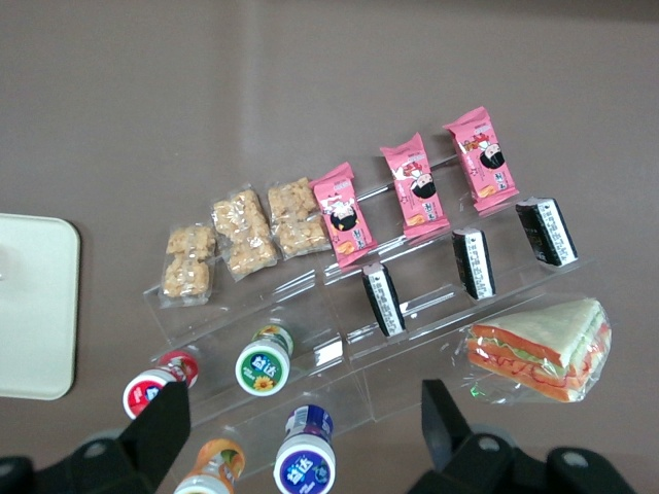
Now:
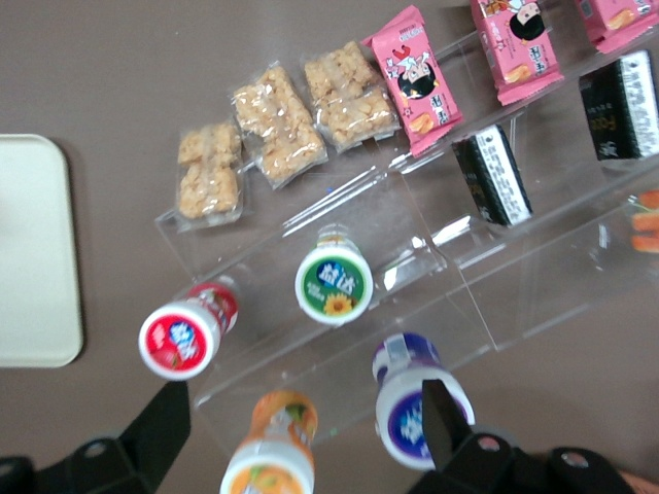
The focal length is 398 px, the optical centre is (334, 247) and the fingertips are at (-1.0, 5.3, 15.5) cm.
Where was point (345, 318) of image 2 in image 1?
[267, 393]
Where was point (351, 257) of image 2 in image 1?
[275, 353]
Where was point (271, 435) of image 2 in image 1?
[206, 473]
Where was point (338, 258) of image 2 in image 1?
[266, 352]
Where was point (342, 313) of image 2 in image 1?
[266, 389]
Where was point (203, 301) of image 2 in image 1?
[172, 368]
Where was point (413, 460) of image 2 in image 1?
out of view
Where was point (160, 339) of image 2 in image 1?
[138, 396]
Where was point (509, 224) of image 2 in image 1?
[388, 335]
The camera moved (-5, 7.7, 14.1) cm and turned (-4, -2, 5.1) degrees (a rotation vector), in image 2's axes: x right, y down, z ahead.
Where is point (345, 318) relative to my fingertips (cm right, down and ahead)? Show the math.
Same point in image 1: (267, 393)
Lens distortion: small
Without the rotation = (267, 393) rotated by (4, 2, -5.1) degrees = (294, 366)
Disparity in x = 294 − 345 = -51 px
Pixels from centre = 294 − 334 = -40 px
Depth = (focal length × move right − pixels from centre × move ahead) / disparity = (398 × (-5) − (-40) × 14.1) / (-51) = (-1990 − (-564)) / (-51) = -1426 / (-51) = 28.0 cm
Right of the camera = (x − centre x) × depth / focal length = (345 − 334) × 28.0 / 398 = 0.8 cm
Down from the camera = (y − centre y) × depth / focal length = (318 − 247) × 28.0 / 398 = 5.0 cm
From the fingertips = (right, down, depth) − fingertips = (0.8, 5.0, 28.0) − (-1.0, 5.3, 15.5) = (1.8, -0.3, 12.5) cm
Would closing now pinch that exact spot? no
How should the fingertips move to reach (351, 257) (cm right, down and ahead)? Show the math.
Same point in image 1: (275, 353)
Lens distortion: small
Without the rotation = (275, 353) rotated by (4, 2, -5.1) degrees = (298, 327)
Disparity in y = 327 − 257 = 70 px
Pixels from centre = 327 − 247 = 80 px
Depth = (focal length × move down − pixels from centre × move ahead) / disparity = (398 × 7.7 − 80 × 14.1) / 70 = (3064.6 − 1128) / 70 = 1936.6 / 70 = 27.7 cm
Right of the camera = (x − centre x) × depth / focal length = (351 − 334) × 27.7 / 398 = 1.2 cm
Down from the camera = (y − centre y) × depth / focal length = (257 − 247) × 27.7 / 398 = 0.7 cm
From the fingertips = (right, down, depth) − fingertips = (1.2, 0.7, 27.7) − (-1.0, 5.3, 15.5) = (2.2, -4.6, 12.2) cm
Would closing now pinch that exact spot? no
